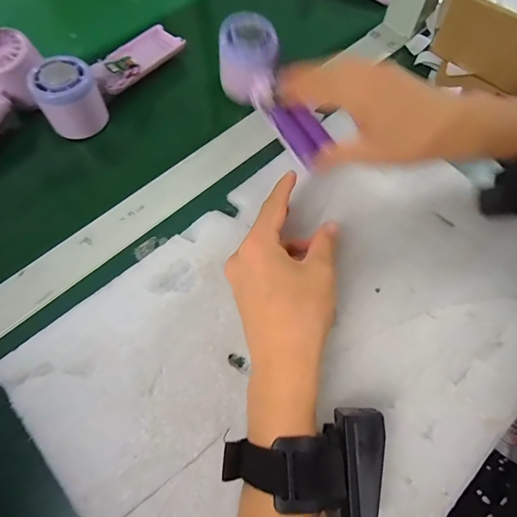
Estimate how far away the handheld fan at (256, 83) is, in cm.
36.0
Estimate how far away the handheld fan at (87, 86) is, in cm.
37.6
